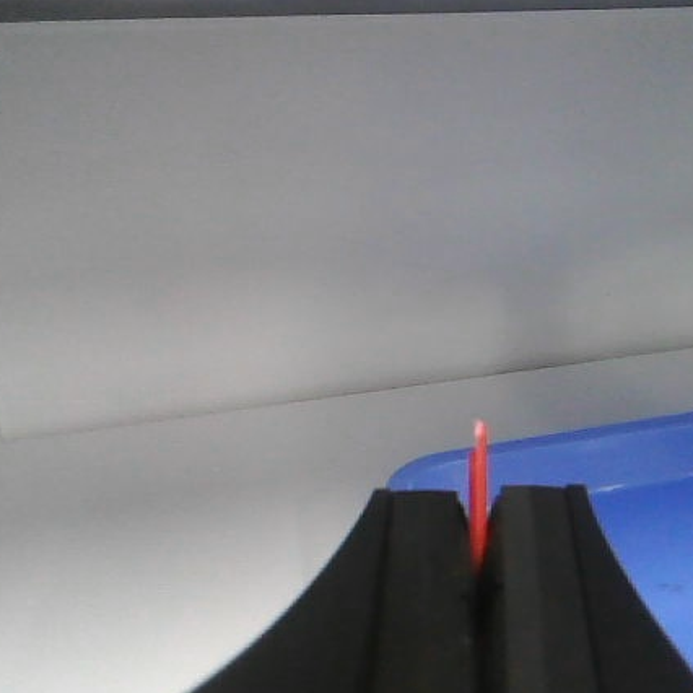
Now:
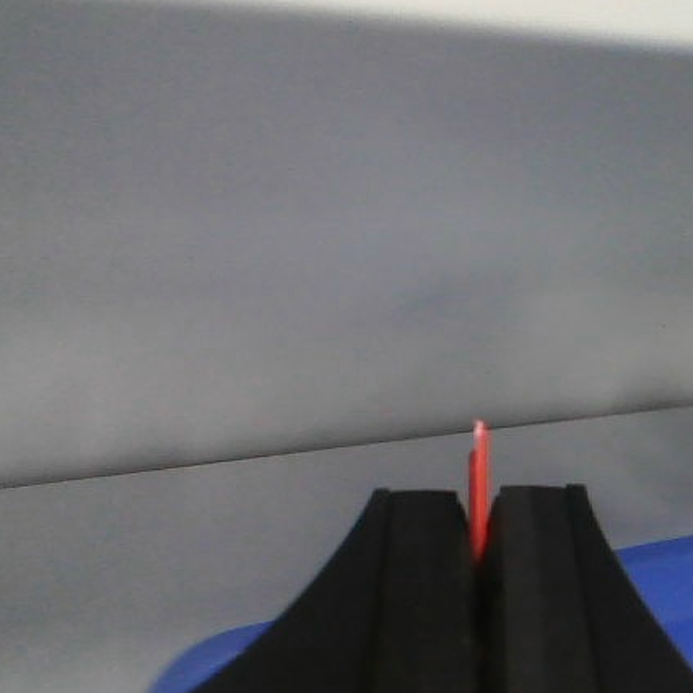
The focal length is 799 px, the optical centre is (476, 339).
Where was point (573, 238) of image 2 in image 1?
[670, 187]
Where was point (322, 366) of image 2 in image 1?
[469, 309]
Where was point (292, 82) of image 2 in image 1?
[431, 78]
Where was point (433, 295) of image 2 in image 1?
[554, 244]
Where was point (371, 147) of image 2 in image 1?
[495, 124]
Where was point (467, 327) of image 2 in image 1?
[586, 270]
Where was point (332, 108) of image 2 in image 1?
[463, 95]
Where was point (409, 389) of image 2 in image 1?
[541, 326]
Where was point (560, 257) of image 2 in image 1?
[661, 205]
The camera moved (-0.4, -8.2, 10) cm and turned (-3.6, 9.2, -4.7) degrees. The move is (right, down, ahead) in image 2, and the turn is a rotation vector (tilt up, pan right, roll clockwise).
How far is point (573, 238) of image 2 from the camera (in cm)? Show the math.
In image 1: (670, 187)
Lens distortion: small
Corrected for the turn = (670, 187) rotated by (3.6, -9.2, 4.7) degrees = (553, 150)
Parallax in y = 150 - 238 = -88 px
Pixels from centre = 150 - 339 = -189 px
Depth = (focal length · move down - pixels from centre · move ahead) / parallax = (799 · (-8.2) - (-189) · 10) / (-88) = (-6551.8 - (-1890)) / (-88) = -4661.8 / (-88) = 53.0 cm
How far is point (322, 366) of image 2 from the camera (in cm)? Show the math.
In image 1: (469, 309)
Lens distortion: small
Corrected for the turn = (469, 309) rotated by (3.6, -9.2, 4.7) degrees = (344, 252)
Parallax in y = 252 - 366 = -114 px
Pixels from centre = 252 - 339 = -87 px
Depth = (focal length · move down - pixels from centre · move ahead) / parallax = (799 · (-8.2) - (-87) · 10) / (-114) = (-6551.8 - (-870)) / (-114) = -5681.8 / (-114) = 49.8 cm
